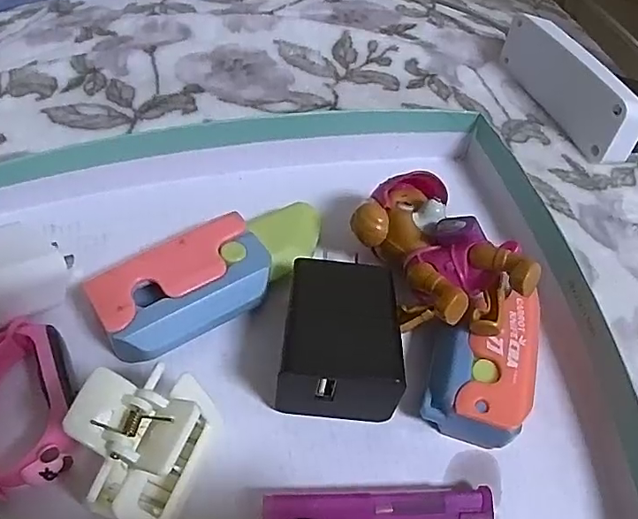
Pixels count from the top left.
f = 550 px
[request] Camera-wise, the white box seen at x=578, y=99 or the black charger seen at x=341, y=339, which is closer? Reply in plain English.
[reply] Out of the white box seen at x=578, y=99 and the black charger seen at x=341, y=339, closest to the camera is the black charger.
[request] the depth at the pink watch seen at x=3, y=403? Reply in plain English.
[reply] Measured from the camera, the pink watch seen at x=3, y=403 is 6.9 in away.
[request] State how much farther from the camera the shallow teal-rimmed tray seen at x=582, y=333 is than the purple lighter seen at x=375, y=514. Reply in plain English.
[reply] Relative to the camera, the shallow teal-rimmed tray seen at x=582, y=333 is deeper than the purple lighter seen at x=375, y=514 by 2.1 in.
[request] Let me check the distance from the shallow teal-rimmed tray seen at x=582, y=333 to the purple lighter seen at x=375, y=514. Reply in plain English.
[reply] The segment joining the shallow teal-rimmed tray seen at x=582, y=333 and the purple lighter seen at x=375, y=514 has a length of 4.7 in.
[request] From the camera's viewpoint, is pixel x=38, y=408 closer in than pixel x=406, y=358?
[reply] yes
